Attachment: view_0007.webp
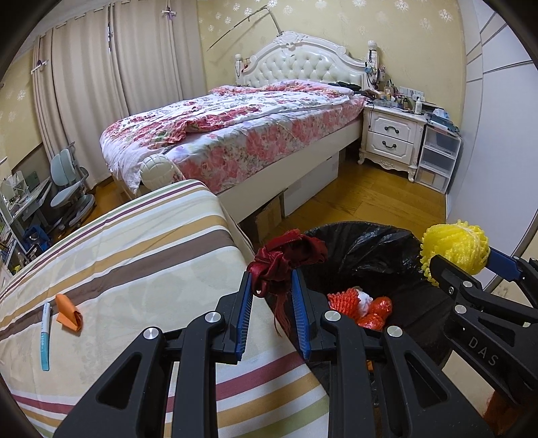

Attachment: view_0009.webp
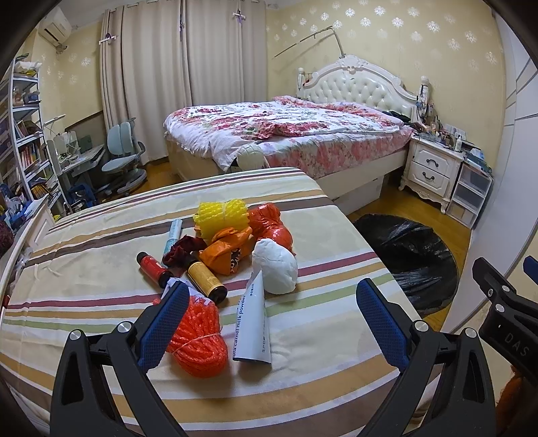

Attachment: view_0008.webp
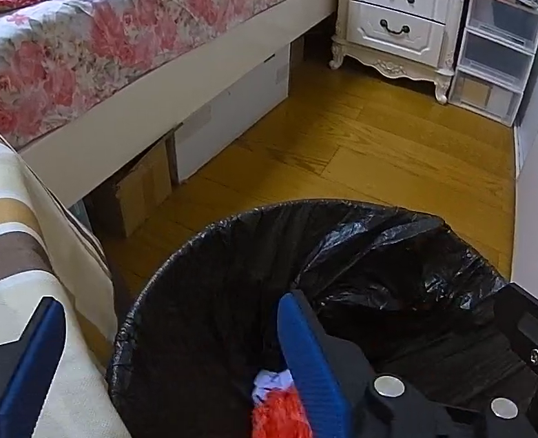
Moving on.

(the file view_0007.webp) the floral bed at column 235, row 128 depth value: 650 millimeters.
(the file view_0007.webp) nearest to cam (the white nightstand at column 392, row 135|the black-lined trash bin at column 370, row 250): The black-lined trash bin.
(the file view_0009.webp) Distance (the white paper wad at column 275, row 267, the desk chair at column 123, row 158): 2464 millimeters.
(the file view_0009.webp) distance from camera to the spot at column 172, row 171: 2214 millimeters.
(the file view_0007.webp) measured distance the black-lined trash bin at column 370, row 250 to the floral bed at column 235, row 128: 586 millimeters.
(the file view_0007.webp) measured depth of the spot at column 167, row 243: 213 millimeters.
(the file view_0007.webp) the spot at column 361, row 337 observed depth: 63 millimeters.
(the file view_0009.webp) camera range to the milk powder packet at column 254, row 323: 156 millimeters.
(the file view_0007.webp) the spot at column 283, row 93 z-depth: 1319 millimeters.
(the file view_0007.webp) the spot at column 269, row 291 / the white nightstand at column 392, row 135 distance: 1695 millimeters.
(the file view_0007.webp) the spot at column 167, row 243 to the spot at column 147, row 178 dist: 325 millimeters.
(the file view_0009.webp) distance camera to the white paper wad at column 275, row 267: 196 millimeters.
